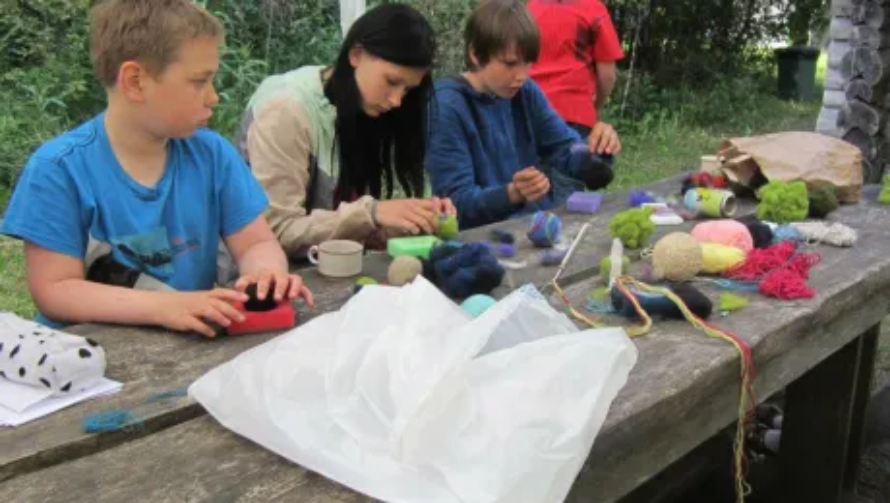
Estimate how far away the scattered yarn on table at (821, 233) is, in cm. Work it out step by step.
Endpoints: (792, 225), (857, 231)
Real span ≈ 16.6 cm
Span in the image = √((857 − 792)² + (231 − 225)²) = 65 px
Focal length ≈ 940 px
Depth = focal length × real span / span in the image = 940 × 16.6 / 65 = 240.1 cm
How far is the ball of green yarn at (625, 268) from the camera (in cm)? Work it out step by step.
Endpoints: (598, 266), (630, 266)
Real span ≈ 7.1 cm
Span in the image = 630 − 598 = 32 px
Depth = focal length × real span / span in the image = 940 × 7.1 / 32 = 208.6 cm
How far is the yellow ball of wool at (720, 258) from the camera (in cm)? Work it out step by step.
Endpoints: (701, 251), (746, 254)
Real span ≈ 10.2 cm
Span in the image = √((746 − 701)² + (254 − 251)²) = 45 px
Depth = focal length × real span / span in the image = 940 × 10.2 / 45 = 213.1 cm
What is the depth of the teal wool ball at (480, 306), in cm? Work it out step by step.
Endpoints: (465, 312), (489, 295)
Real span ≈ 5.5 cm
Span in the image = √((489 − 465)² + (312 − 295)²) = 29 px
Depth = focal length × real span / span in the image = 940 × 5.5 / 29 = 178.3 cm
